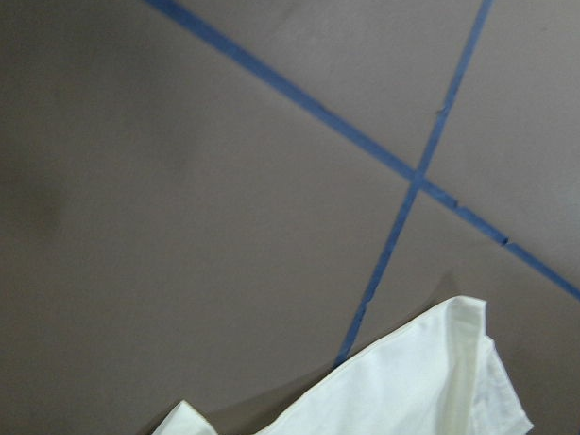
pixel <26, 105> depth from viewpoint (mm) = 185
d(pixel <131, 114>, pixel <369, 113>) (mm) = 133
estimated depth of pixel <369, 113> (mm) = 259
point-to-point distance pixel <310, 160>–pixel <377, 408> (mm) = 176
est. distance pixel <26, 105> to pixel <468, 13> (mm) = 260
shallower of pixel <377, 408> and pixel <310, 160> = pixel <310, 160>
